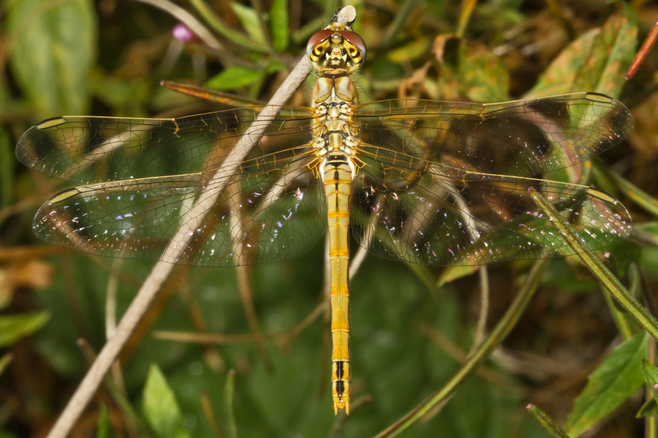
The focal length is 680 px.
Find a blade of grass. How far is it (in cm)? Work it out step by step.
Position in the image: (475, 356)
Edges: (381, 437), (546, 260)
Apparent size = √((546 - 381)² + (437 - 260)²) = 242 px
Actual size ≈ 2.4 cm
Distance from the camera = focal length · actual size / apparent size = 680 · 2.4 / 242 = 6.7 cm
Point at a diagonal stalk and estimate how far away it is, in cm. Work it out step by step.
Position in the image: (176, 250)
Edges: (51, 437), (347, 6)
Apparent size = √((347 - 51)² + (437 - 6)²) = 523 px
Actual size ≈ 5.2 cm
Distance from the camera = focal length · actual size / apparent size = 680 · 5.2 / 523 = 6.8 cm
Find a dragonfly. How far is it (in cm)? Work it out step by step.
Position in the image: (334, 180)
Edges: (30, 166), (629, 134)
Apparent size = √((629 - 30)² + (166 - 134)²) = 600 px
Actual size ≈ 5.9 cm
Distance from the camera = focal length · actual size / apparent size = 680 · 5.9 / 600 = 6.7 cm
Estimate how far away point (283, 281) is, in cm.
8.9
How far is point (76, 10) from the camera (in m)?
0.086
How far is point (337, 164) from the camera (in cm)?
7.0
